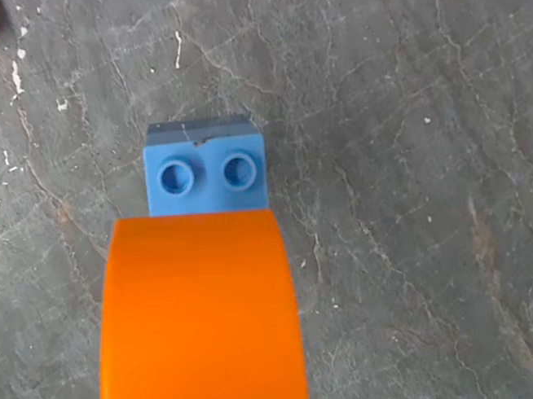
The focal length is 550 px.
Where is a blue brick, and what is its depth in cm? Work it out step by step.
Pixel: (205, 174)
Endpoints: (145, 170), (265, 161)
Apparent size = √((265 − 145)² + (170 − 161)²) = 120 px
True size ≈ 3.1 cm
Depth = focal length × true size ÷ apparent size = 550 × 3.1 ÷ 120 = 14.2 cm
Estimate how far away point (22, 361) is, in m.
0.27
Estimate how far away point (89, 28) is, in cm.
24.4
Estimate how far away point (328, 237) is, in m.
0.27
